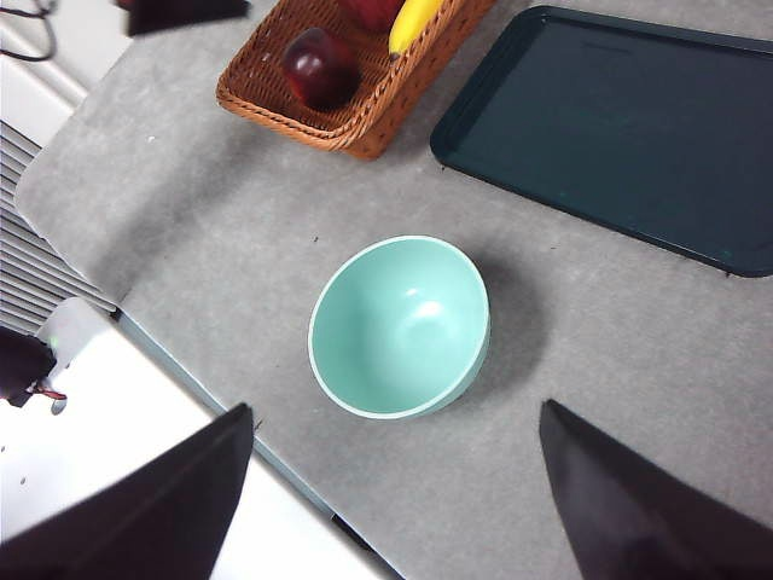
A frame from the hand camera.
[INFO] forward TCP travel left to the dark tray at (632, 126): 0.292 meters
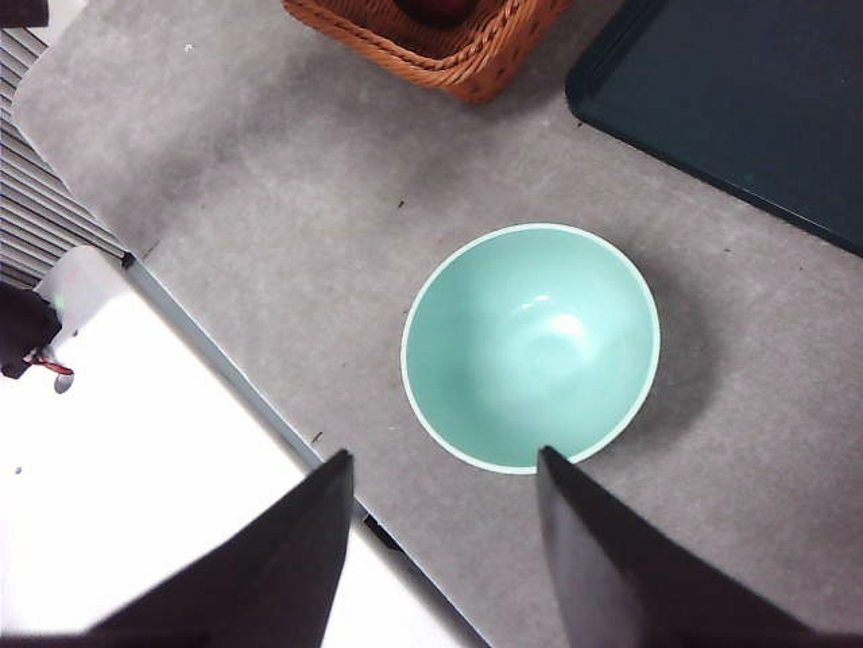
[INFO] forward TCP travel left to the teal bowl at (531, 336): 0.197 meters
